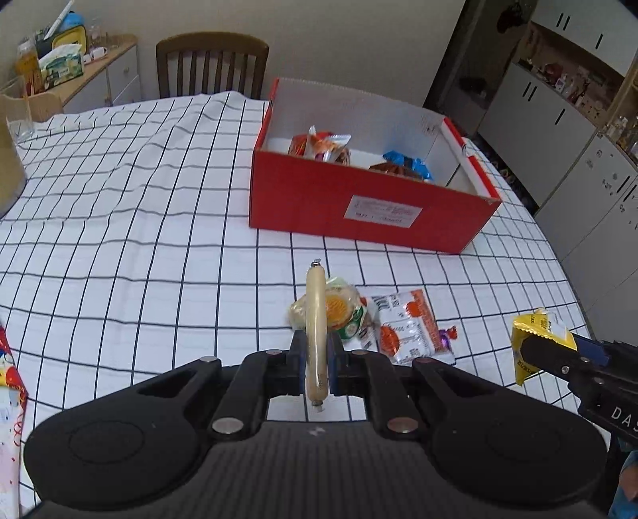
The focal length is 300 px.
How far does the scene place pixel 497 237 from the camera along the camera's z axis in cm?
42.6

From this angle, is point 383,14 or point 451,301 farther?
point 383,14

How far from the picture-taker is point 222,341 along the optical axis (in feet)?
0.828

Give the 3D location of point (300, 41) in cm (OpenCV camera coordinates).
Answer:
(-5.8, -87.1, 91.6)

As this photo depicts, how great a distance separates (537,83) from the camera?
1.454 m

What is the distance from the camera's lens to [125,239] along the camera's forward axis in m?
0.286

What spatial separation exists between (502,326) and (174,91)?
51.13 inches

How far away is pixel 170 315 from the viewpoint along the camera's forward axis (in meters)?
0.254

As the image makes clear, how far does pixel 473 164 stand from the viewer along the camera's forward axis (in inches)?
13.38

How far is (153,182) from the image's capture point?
34.3 cm

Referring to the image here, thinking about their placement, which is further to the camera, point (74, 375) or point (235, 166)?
point (235, 166)

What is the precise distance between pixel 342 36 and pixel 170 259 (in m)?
1.128

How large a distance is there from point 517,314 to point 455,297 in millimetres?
112

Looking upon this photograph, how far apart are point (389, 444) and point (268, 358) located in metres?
0.055

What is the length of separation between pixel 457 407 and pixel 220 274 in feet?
0.869

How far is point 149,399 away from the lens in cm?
6.3

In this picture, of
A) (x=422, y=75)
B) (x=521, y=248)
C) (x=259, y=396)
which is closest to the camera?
(x=259, y=396)

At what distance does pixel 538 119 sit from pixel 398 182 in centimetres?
227.1

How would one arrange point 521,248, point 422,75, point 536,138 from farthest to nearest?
point 536,138, point 422,75, point 521,248

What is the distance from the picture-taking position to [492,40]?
1814 millimetres

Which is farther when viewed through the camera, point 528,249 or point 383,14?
point 383,14

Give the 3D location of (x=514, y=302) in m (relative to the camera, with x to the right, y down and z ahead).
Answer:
(0.280, 0.050, 0.351)

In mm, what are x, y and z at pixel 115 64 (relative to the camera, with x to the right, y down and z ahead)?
(-639, -645, 622)
